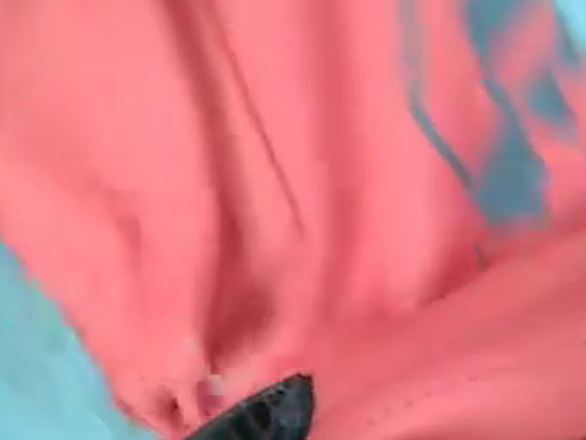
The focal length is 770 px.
What's the distance from my viewpoint to the red shirt at (x=243, y=152)? Use centimetres. Digits only.
19.7
What distance is the point at (x=50, y=389) from the camera at? Use centimetres. Digits only.
21.2
Guess how far the point at (x=251, y=6) is from the lens. Use centimetres. Digits only.
20.1
How far off is the point at (x=533, y=195) from whoever took this picture? Use centimetres. Digits only.
20.5
At what distance from the camera does the point at (x=193, y=117) appear? Use centimetres. Digits only.
19.7
Q: distance between the red shirt at (x=243, y=152) and the point at (x=193, y=117)? Use centimetres. Digits only.
1.5
The point at (x=337, y=205) and the point at (x=533, y=195): distance? Use centimetres. Digits only.
5.5
